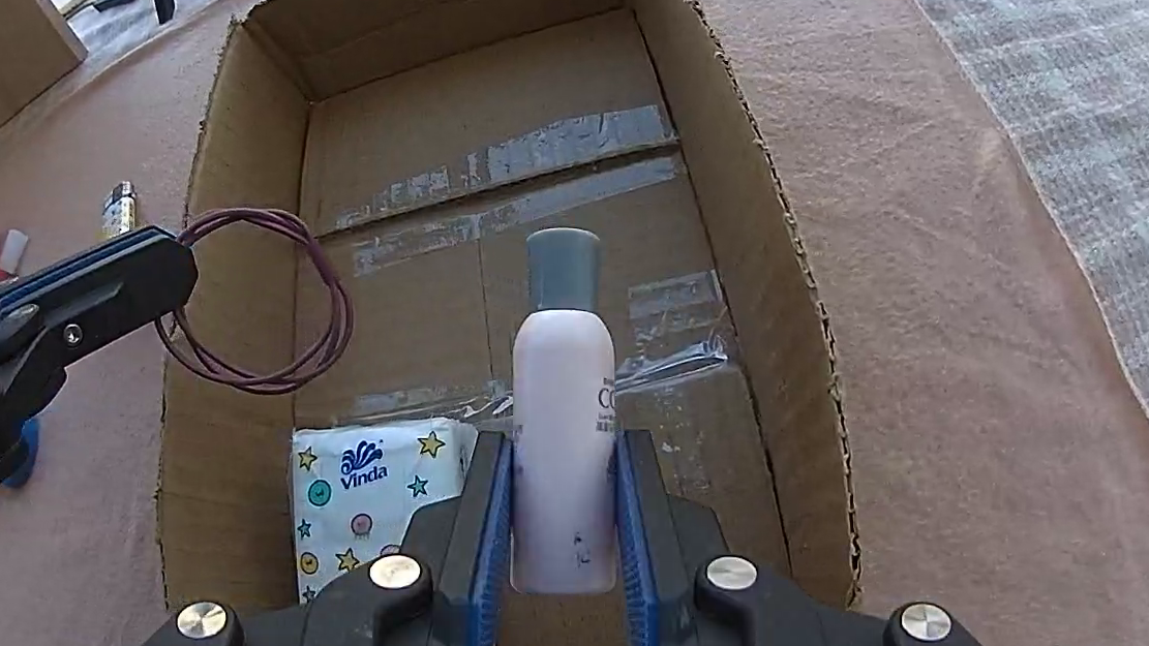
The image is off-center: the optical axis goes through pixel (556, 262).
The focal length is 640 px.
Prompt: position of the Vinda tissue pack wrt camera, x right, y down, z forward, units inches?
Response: [-2.1, 2.2, 6.4]

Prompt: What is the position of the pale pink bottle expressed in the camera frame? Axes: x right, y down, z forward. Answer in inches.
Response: [0.0, 0.7, 4.6]

